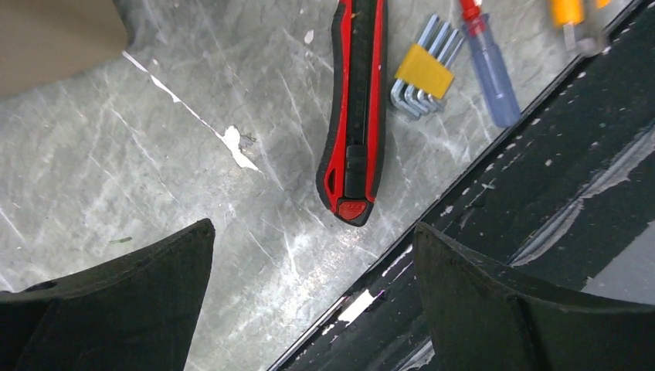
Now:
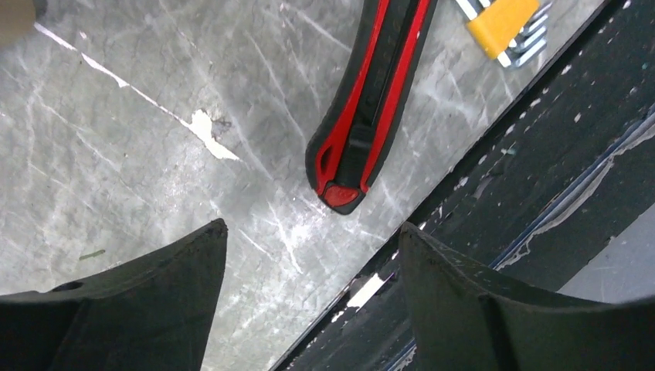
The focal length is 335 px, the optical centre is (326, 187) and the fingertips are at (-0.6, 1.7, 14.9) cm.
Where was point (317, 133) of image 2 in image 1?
[323, 152]
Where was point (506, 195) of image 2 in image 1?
[487, 226]
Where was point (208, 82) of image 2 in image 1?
[243, 104]
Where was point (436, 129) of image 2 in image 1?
[425, 161]
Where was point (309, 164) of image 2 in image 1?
[318, 180]
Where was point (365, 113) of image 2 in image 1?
[355, 136]
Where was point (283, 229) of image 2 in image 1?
[287, 236]
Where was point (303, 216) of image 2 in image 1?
[305, 226]
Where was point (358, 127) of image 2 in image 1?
[352, 147]
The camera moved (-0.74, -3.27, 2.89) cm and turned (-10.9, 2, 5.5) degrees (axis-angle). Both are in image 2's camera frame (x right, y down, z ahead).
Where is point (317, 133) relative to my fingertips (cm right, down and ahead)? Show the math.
In image 1: (323, 152)
Lens distortion: small
Corrected for the turn = (323, 152) rotated by (10.9, -2, -5.5) degrees = (304, 87)
Shift in y = 87 − 133 = -46 px
Pixels from centre = 87 − 187 = -100 px
Depth = (focal length × move down − pixels from centre × move ahead) ÷ shift = (335 × (-3.27) − (-100) × 2.89) ÷ (-46) = (-1095.45 − (-289)) ÷ (-46) = -806.45 ÷ (-46) = 17.5 cm
Right of the camera = (x − centre x) × depth ÷ focal length = (317 − 326) × 17.5 ÷ 335 = -0.5 cm
Down from the camera = (y − centre y) × depth ÷ focal length = (133 − 187) × 17.5 ÷ 335 = -2.8 cm
From the fingertips = (right, down, depth) − fingertips = (-0.5, -2.8, 17.5) − (-0.6, 1.7, 14.9) = (0.1, -4.5, 2.6) cm
Is that point where the fingertips would close? no
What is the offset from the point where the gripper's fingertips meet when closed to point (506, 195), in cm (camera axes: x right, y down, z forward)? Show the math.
In image 1: (487, 226)
Lens distortion: small
Corrected for the turn = (487, 226) rotated by (10.9, -2, -5.5) degrees = (473, 147)
Shift in y = 147 − 195 = -48 px
Pixels from centre = 147 − 187 = -40 px
Depth = (focal length × move down − pixels from centre × move ahead) ÷ shift = (335 × (-3.27) − (-40) × 2.89) ÷ (-48) = (-1095.45 − (-115.6)) ÷ (-48) = -979.85 ÷ (-48) = 20.4 cm
Right of the camera = (x − centre x) × depth ÷ focal length = (506 − 326) × 20.4 ÷ 335 = 11.0 cm
Down from the camera = (y − centre y) × depth ÷ focal length = (195 − 187) × 20.4 ÷ 335 = 0.5 cm
From the fingertips = (right, down, depth) − fingertips = (11.0, 0.5, 20.4) − (-0.6, 1.7, 14.9) = (11.6, -1.2, 5.5) cm
Is that point where the fingertips would close? no
